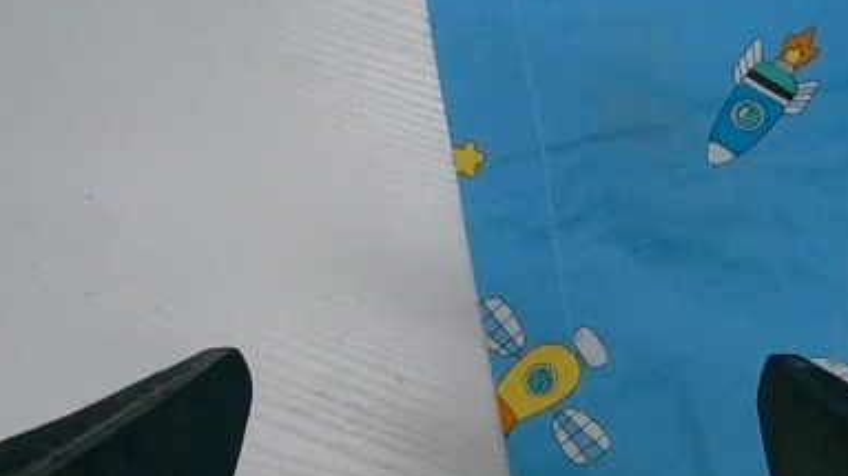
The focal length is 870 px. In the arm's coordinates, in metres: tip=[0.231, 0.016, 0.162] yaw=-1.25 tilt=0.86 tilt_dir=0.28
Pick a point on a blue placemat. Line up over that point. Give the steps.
Blue placemat: pixel (678, 169)
Spot straight below the gripper: (501, 311)
Error right in the image ≈ 0.060 m
Error up in the image ≈ 0.048 m
Image right, in the arm's axes = (cos(yaw), sin(yaw)) = (cos(-1.25), sin(-1.25)) = (0.315, -0.949)
Image up, in the arm's axes = (-sin(yaw), cos(yaw)) = (0.949, 0.315)
Move = error right × image right + error up × image up = 0.060 × (0.315, -0.949) + 0.048 × (0.949, 0.315) = (0.064, -0.042) m
Goal = tip + move = (0.231, 0.016) + (0.064, -0.042) = (0.295, -0.026) m
Length of the move = √(0.064² + (-0.042)²) = 0.077 m
Lined up already (within 0.02 m)? 0.077 ≥ 0.02, so no
